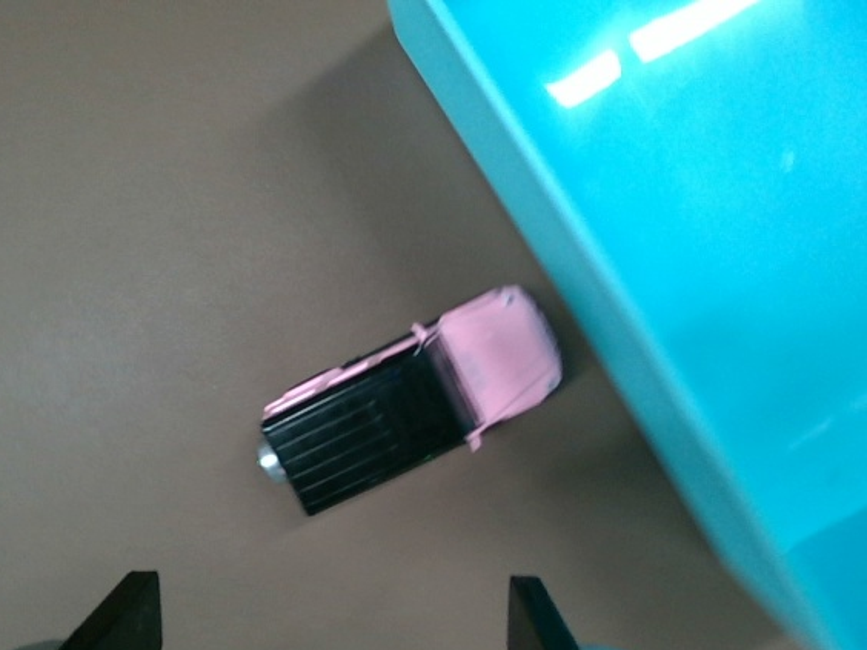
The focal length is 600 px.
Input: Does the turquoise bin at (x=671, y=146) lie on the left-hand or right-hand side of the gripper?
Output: right
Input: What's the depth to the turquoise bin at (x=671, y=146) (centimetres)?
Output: 25.5 cm
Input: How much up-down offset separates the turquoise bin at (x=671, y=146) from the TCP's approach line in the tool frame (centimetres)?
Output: 14.5 cm up
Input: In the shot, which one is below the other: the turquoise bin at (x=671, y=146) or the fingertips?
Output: the fingertips
